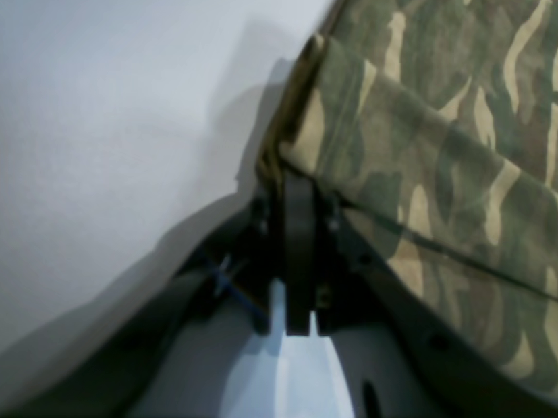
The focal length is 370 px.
Operator: Which of these is closer to the viewer: the spot at pixel <38, 194> or the cloth at <458, 179>?
Robot: The spot at pixel <38, 194>
Operator: Estimate the distance between the camera and the spot at pixel <131, 99>. I need it in centimetres.
Robot: Approximately 11.7cm
Operator: If I'm looking through this camera, how far away is the spot at pixel <110, 118>? I need it in centimetres.
Robot: Approximately 11.3cm
Operator: The spot at pixel <438, 255> — depth? I need it in centimetres.
Robot: Approximately 13.2cm
Operator: Which lies at a shorter distance from the camera: the spot at pixel <40, 311> or the spot at pixel <270, 10>?
Robot: The spot at pixel <40, 311>
Operator: Distance of the spot at pixel <40, 311> relative to the cloth at <458, 179>? I need it in centimetres.
Robot: Approximately 14.4cm
Operator: Estimate how far the spot at pixel <270, 10> lies from the spot at pixel <438, 255> in the physical scene. I need it in centimetres.
Robot: Approximately 11.2cm
